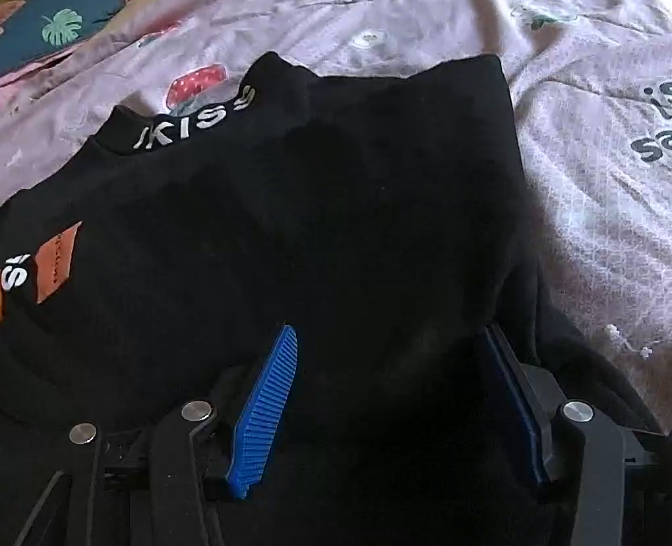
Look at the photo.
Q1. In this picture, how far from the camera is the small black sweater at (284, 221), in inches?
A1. 6.6 in.

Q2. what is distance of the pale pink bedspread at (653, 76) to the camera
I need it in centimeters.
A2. 16.0 cm.

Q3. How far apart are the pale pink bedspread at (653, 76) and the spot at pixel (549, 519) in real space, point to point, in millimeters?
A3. 234 mm.

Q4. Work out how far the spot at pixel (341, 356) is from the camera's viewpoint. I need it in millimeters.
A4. 127 mm.

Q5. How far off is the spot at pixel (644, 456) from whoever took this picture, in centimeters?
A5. 5.8 cm.

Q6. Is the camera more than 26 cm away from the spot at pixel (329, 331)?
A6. Nope.

